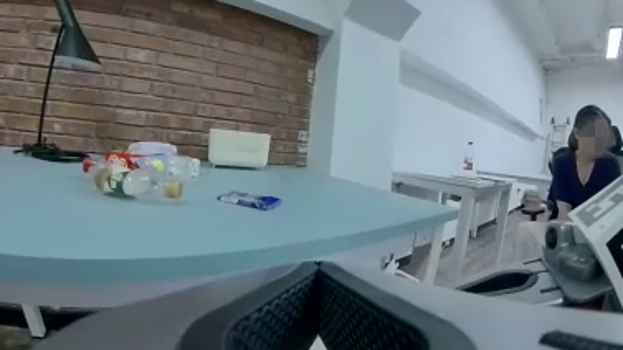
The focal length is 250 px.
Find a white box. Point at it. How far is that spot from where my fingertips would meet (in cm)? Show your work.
Where the fingertips would meet: at (334, 254), depth ≈ 11.0 cm
White box: at (238, 149), depth ≈ 80.3 cm
Ahead = object depth - fingertip depth = 80.3 - 11.0 = 69.3 cm
Right of the fingertips ≈ -26.6 cm
Down from the fingertips ≈ -2.4 cm
Distance = √(ahead² + right² + down²) = √(69.3² + (-26.6)² + (-2.4)²) = 74.3 cm
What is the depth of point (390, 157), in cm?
124.8
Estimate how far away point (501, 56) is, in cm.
241.7
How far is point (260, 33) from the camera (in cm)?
104.3
